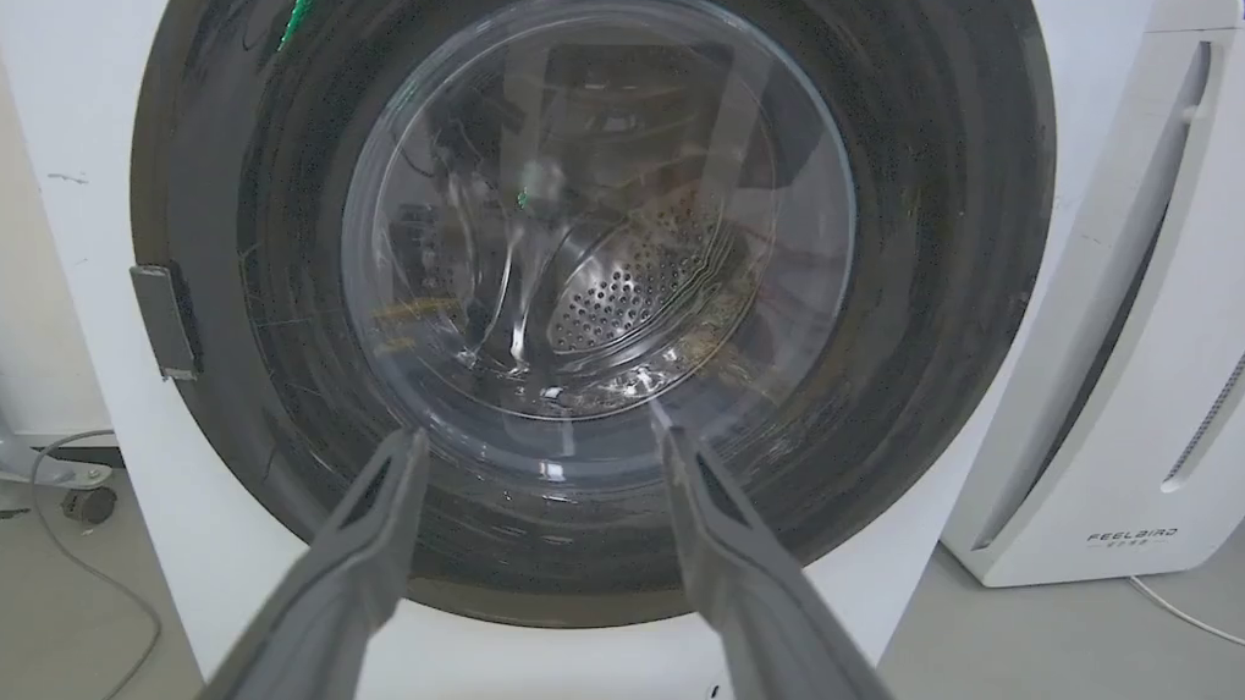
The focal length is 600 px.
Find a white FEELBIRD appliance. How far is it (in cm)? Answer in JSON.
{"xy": [1186, 352], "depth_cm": 59.5}
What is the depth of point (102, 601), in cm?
73.8
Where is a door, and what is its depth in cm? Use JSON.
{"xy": [941, 293], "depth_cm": 33.5}
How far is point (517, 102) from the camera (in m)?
0.326
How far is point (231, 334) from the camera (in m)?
0.320
